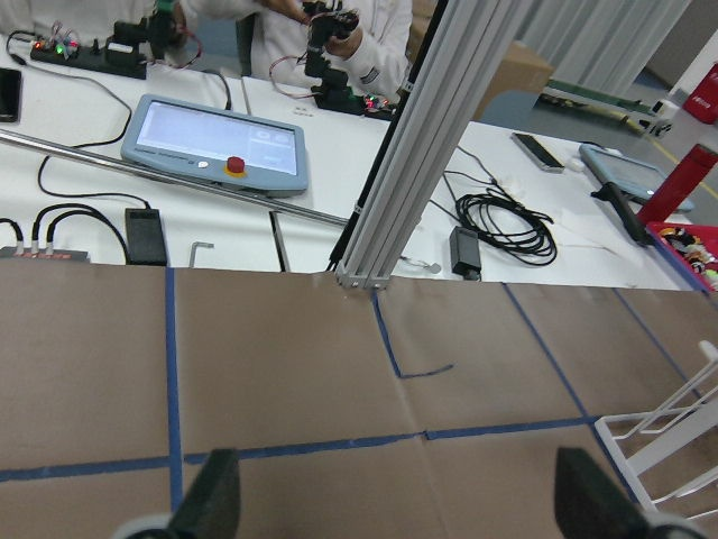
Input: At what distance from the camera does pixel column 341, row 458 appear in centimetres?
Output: Approximately 50.5 centimetres.
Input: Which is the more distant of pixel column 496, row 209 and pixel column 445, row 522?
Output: Pixel column 496, row 209 is deeper.
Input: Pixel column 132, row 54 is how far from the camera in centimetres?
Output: 99.9 centimetres.
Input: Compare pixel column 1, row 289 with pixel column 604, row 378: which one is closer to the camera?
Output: That's pixel column 1, row 289.
